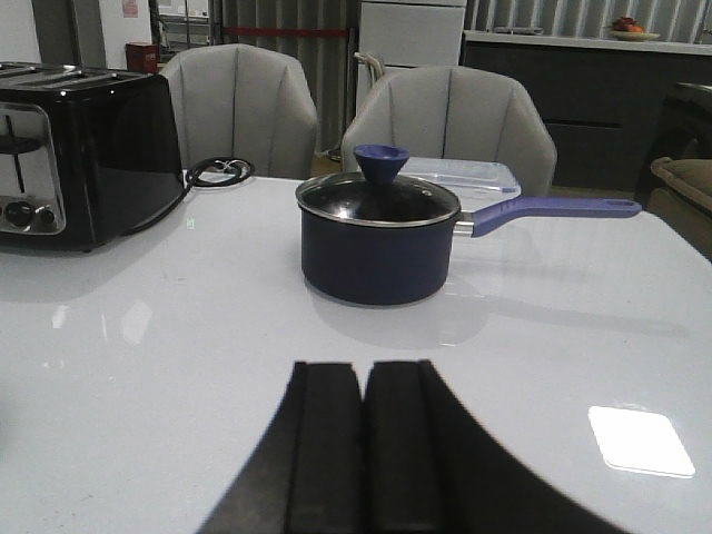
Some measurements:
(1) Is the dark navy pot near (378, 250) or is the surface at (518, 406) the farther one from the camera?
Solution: The dark navy pot near (378, 250)
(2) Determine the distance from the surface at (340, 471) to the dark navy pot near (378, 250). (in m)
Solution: 0.423 metres
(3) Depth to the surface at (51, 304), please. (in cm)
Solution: 50.3 centimetres
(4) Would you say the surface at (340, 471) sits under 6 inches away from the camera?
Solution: Yes
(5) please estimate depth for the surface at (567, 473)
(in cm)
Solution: 35.4 centimetres
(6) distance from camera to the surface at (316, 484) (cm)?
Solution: 7.8 centimetres
